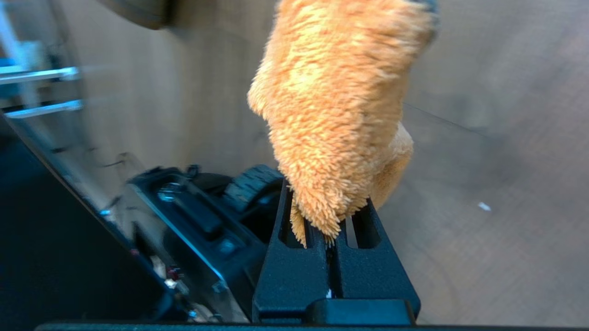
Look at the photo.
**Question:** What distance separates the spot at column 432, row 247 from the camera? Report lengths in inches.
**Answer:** 17

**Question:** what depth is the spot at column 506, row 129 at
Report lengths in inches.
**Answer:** 13

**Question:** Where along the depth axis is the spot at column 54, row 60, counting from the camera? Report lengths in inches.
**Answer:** 46

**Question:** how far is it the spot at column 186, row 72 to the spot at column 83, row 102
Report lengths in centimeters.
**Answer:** 76

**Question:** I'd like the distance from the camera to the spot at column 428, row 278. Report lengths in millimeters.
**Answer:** 455

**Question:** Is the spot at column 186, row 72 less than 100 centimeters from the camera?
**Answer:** yep

